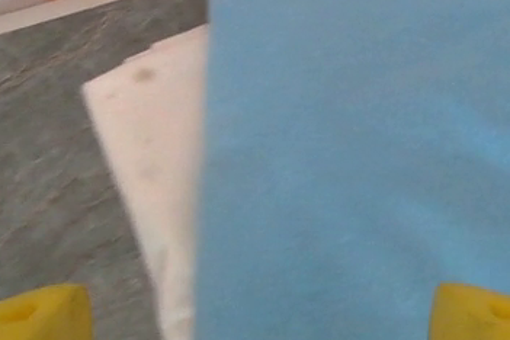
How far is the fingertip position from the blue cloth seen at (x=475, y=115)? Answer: 4.9 inches.
